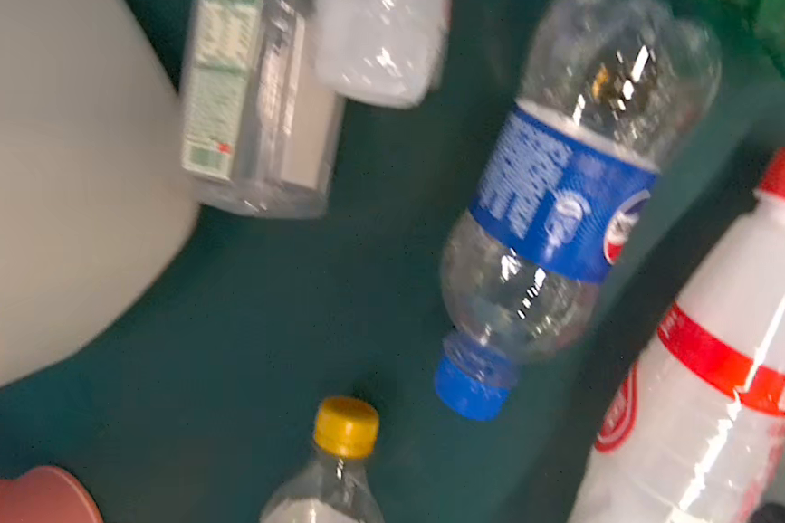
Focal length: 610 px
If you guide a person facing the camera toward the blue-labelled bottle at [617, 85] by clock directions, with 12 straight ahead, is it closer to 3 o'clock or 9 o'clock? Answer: 9 o'clock
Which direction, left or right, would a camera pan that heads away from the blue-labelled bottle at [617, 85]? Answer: left
